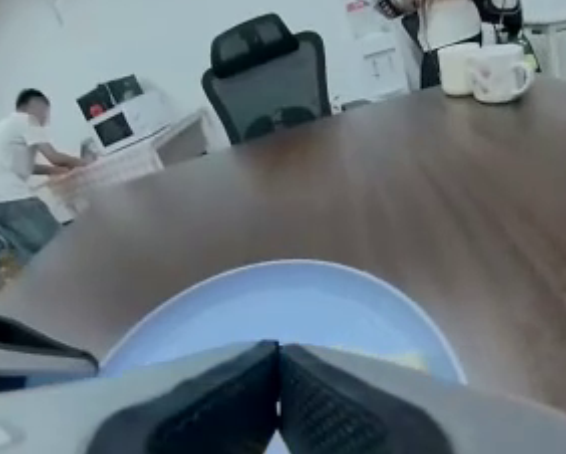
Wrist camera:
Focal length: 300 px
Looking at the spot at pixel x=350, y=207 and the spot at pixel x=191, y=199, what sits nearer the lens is the spot at pixel x=350, y=207.
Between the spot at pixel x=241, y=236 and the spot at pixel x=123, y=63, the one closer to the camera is the spot at pixel x=241, y=236.
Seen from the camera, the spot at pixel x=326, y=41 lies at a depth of 86.4 inches.
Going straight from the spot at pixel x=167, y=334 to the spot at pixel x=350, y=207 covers 9.4 inches.
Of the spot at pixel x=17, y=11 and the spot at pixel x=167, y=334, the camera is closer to the spot at pixel x=167, y=334.
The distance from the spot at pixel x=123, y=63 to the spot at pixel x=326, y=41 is 73.5 inches.
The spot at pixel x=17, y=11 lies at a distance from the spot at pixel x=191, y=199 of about 151.6 inches.
